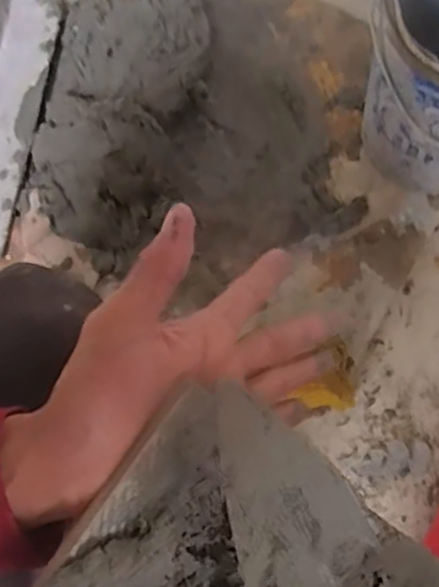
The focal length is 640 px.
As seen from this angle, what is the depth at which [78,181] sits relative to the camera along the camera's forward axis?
28.26 inches

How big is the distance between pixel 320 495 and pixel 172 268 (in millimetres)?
135

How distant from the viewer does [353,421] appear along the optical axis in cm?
65.0

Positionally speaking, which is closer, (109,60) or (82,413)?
(82,413)

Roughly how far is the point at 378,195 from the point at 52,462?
0.531 meters

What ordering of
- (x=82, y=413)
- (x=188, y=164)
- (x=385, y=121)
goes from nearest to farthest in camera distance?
(x=82, y=413)
(x=385, y=121)
(x=188, y=164)

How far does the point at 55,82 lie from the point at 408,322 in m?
0.475

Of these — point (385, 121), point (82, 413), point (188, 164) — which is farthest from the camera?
point (188, 164)

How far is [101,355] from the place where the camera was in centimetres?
27.1

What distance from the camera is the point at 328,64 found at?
2.529ft

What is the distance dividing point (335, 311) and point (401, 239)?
10.9cm

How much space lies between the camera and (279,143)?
2.449 feet

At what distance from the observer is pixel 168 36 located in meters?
0.757

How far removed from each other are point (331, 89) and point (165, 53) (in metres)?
0.184

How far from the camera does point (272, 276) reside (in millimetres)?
341

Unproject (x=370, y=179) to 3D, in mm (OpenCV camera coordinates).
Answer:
(167, -121, 721)

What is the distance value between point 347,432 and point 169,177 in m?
0.330

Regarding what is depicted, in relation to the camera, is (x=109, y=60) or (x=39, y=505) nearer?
(x=39, y=505)

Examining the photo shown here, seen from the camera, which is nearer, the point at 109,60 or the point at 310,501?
the point at 310,501

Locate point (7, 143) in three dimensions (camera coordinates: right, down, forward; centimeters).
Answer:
(-22.7, -15.5, 76.1)

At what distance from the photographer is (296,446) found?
0.310 m

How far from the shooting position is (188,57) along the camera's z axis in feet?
2.456

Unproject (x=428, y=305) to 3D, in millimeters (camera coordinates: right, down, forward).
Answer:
(223, 15, 676)
